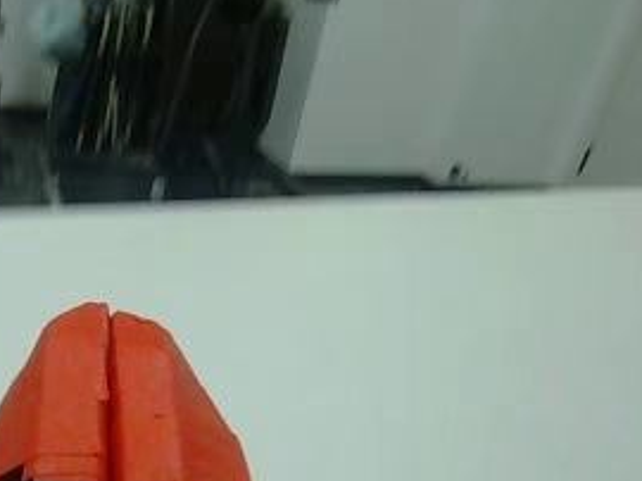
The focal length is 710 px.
Now determine: the spot at pixel [369, 320] or the spot at pixel [429, 444], which is farther from the camera? spot at pixel [369, 320]
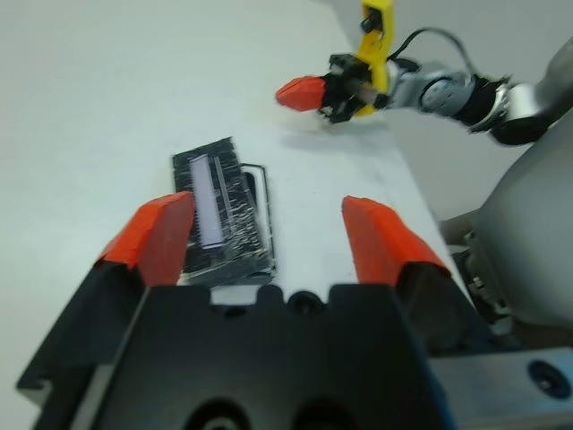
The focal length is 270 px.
Now determine: the spot at pixel [34, 120] or the spot at pixel [106, 46], which is farther from the camera? spot at pixel [106, 46]
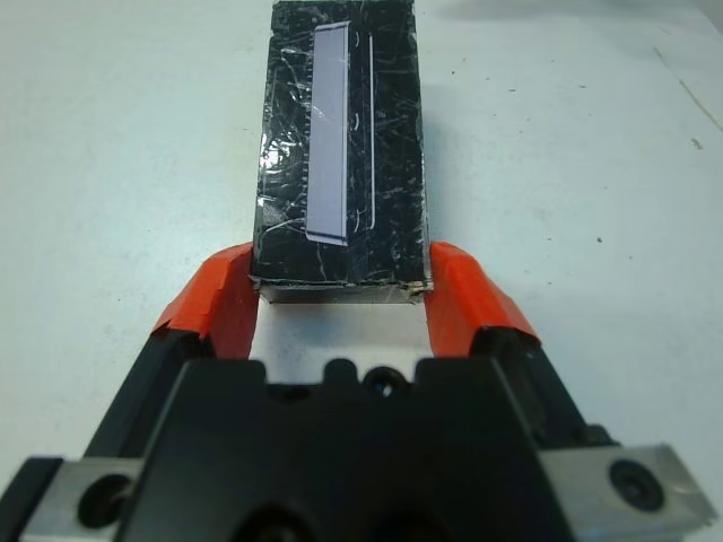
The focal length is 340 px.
Now determine: the spot at pixel [48, 228] or the spot at pixel [237, 85], which is farther from the camera? spot at pixel [237, 85]
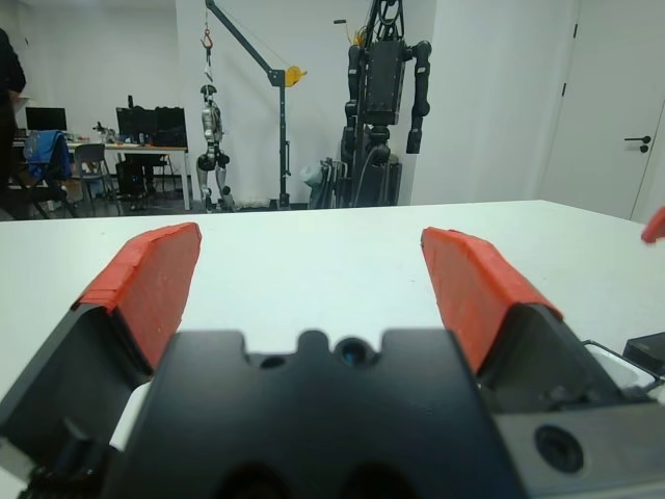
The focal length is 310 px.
Now determine: the spot at pixel [547, 122] or the spot at pixel [580, 254], which is farther from the camera? spot at pixel [547, 122]
